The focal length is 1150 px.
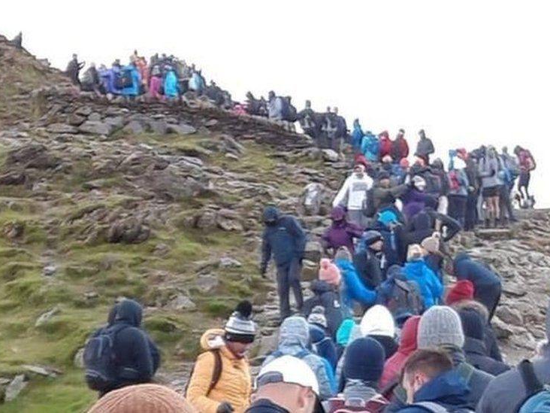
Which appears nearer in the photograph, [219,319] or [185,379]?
[185,379]

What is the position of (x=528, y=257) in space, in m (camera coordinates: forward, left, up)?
(34.26, -7.54, -1.52)

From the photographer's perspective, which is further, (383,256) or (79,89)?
(79,89)

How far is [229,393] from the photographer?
1081 cm

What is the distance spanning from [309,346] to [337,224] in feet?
34.7

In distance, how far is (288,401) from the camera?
25.9 ft

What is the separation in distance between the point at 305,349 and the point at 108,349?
3.00m

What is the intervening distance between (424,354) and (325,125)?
4017 cm

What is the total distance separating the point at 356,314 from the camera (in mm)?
20576

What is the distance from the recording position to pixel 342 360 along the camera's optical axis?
11.0m

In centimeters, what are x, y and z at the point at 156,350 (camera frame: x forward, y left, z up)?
(1070, 111, -135)

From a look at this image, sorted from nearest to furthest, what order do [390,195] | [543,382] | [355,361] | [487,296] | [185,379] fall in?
[543,382] < [355,361] < [487,296] < [185,379] < [390,195]

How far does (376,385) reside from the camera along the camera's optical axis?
9.60 m

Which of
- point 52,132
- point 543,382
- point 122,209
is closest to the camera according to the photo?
point 543,382

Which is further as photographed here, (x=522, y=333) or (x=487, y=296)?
(x=522, y=333)

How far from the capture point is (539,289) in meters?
30.7

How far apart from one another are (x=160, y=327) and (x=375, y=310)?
1267 centimetres

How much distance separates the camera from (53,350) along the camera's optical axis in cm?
2325

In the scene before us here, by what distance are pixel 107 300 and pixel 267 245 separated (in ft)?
23.0

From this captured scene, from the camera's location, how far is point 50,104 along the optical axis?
51548 mm

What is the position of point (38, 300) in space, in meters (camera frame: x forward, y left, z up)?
(27.20, 5.62, -2.23)

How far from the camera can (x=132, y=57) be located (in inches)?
2063

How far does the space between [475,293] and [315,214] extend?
19.2m
